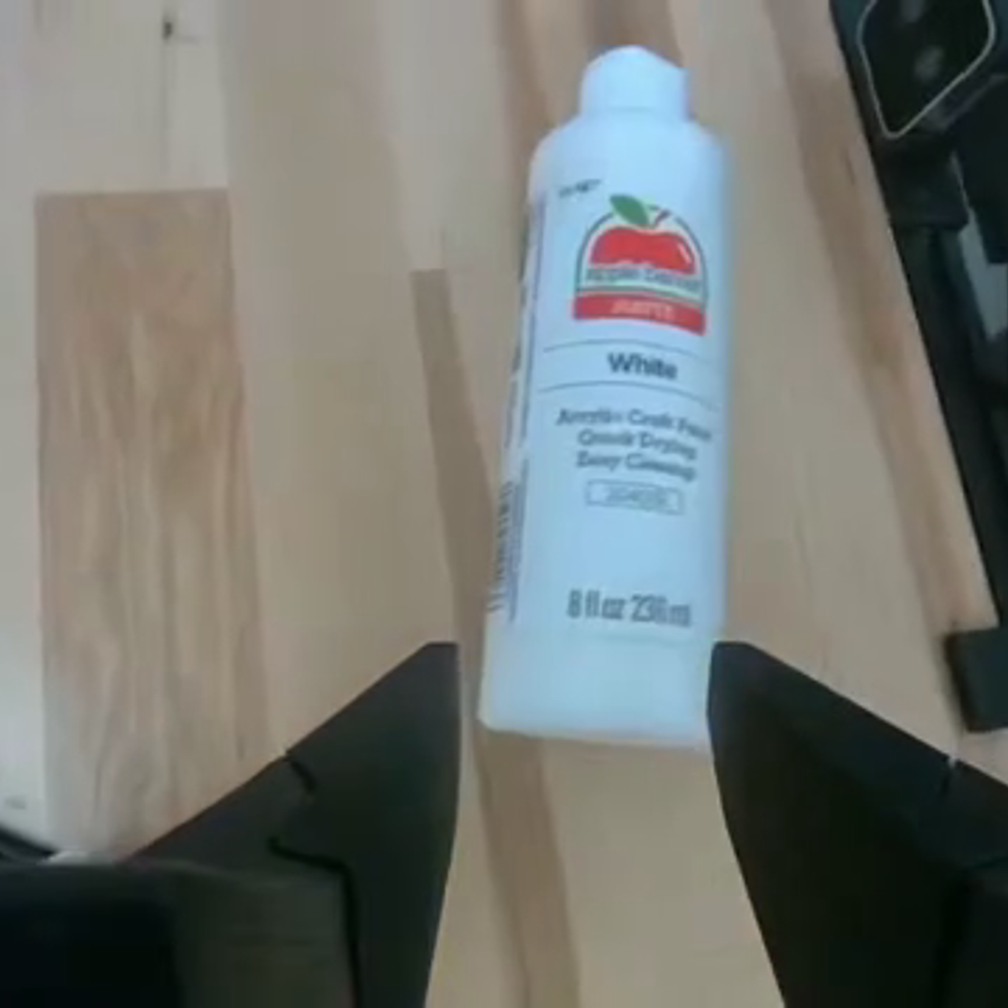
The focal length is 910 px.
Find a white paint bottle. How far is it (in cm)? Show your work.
Location: (606, 421)
Edges: (510, 385), (728, 406)
Apparent size = √((728 - 510)² + (406 - 385)²) = 219 px
Actual size ≈ 4.6 cm
Distance from the camera = focal length · actual size / apparent size = 910 · 4.6 / 219 = 19.1 cm
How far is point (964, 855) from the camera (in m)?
0.060
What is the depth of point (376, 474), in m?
0.219
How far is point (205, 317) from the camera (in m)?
0.222
